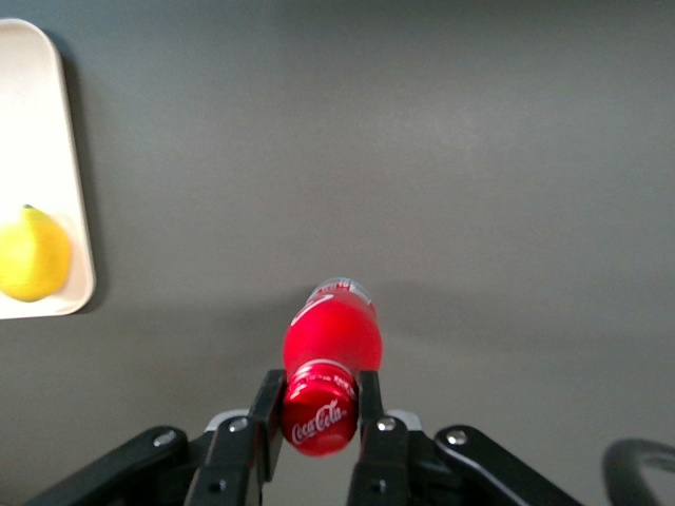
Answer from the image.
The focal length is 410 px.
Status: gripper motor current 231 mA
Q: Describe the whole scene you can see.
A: Your black gripper fingers reach in from the bottom, with a red Coca-Cola container between them. On the left, a pale tray with rounded corners is partly in view and holds a yellow fruit. The rest of the view is mostly a plain grey surface.
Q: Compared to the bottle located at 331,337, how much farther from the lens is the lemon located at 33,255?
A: About 0.161 m.
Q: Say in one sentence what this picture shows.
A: A black gripper has its fingers on either side of a red Coca-Cola container over a grey surface, with a yellow fruit on a pale tray off to the left.
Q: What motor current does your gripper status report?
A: 231 mA
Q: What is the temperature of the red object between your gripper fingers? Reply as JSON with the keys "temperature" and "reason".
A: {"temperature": null, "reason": "I can't tell the temperature from a photo."}
